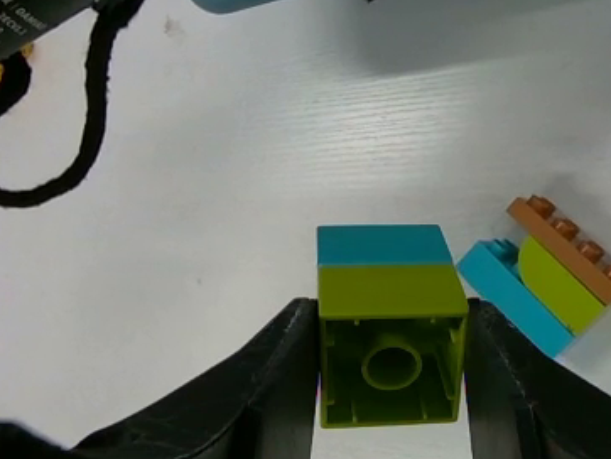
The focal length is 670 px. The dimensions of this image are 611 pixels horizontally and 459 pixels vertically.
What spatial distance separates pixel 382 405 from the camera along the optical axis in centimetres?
14.8

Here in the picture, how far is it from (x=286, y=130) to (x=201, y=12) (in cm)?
11.2

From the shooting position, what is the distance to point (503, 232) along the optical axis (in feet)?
1.091

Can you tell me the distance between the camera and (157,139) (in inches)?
18.79

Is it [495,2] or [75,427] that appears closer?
[495,2]

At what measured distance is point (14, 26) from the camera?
0.685ft

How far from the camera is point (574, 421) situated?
7.6 centimetres

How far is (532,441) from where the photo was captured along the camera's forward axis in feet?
0.234

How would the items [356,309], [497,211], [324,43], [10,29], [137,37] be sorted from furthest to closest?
[137,37]
[324,43]
[497,211]
[10,29]
[356,309]

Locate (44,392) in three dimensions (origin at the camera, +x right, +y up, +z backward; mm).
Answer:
(-198, -125, -538)

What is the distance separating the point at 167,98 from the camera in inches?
18.63

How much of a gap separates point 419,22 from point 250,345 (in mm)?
291

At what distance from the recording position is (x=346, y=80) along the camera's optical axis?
390 mm

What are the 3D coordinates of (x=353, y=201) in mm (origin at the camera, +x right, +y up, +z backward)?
(29, 16, -385)

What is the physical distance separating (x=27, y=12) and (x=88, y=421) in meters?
0.372

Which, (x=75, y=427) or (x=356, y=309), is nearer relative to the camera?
(x=356, y=309)

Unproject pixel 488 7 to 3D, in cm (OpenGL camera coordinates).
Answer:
(9.7, 11.8, -34.1)

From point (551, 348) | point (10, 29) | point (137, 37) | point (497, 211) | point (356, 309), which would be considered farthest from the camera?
point (137, 37)

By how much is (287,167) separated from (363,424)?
0.279m

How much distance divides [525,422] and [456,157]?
28.4 cm

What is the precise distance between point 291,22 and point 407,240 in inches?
11.30

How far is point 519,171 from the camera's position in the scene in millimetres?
329

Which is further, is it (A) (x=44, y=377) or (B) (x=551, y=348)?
(A) (x=44, y=377)
